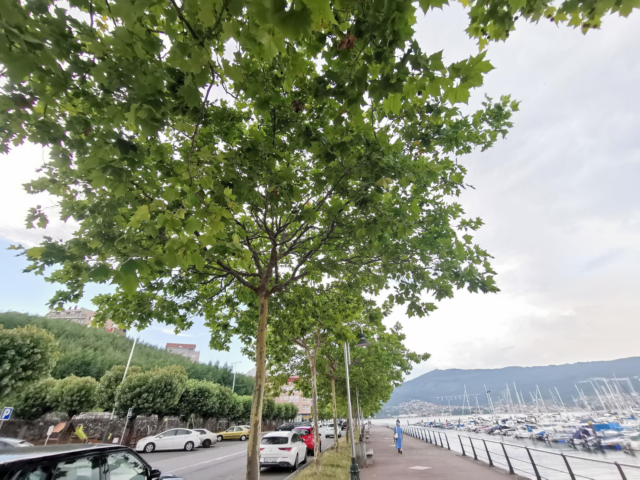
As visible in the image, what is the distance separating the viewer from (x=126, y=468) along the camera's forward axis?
14.2ft

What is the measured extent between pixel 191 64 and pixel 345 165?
8.62 feet

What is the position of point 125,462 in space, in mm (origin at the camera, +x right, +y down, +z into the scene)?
(-2669, 3060, 4371)

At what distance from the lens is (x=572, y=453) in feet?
145

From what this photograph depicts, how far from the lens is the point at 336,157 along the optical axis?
445cm

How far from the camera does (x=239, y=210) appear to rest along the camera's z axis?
3.82 m

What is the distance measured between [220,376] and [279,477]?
2576 inches

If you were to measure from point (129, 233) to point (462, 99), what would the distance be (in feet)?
13.5

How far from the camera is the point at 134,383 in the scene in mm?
25625

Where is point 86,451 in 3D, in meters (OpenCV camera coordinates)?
(-2.81, 2.55, 3.84)

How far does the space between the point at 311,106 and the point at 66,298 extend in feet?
20.1

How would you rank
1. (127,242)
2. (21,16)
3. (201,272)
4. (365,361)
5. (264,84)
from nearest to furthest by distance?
(21,16), (127,242), (264,84), (201,272), (365,361)

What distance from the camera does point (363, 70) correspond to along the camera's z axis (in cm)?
311

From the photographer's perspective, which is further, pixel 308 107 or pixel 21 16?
pixel 308 107

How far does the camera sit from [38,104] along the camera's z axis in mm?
4449

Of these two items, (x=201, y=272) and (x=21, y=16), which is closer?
(x=21, y=16)

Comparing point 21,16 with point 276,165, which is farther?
point 276,165

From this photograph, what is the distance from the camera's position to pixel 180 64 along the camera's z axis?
9.26 ft

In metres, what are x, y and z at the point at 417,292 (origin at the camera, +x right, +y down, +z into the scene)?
(2.12, 1.15, 6.93)

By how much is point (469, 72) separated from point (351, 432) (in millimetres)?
10716

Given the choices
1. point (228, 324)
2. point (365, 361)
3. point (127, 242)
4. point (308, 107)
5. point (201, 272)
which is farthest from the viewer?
point (365, 361)

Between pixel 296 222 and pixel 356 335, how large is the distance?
214 inches

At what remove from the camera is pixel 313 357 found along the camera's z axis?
1563 cm
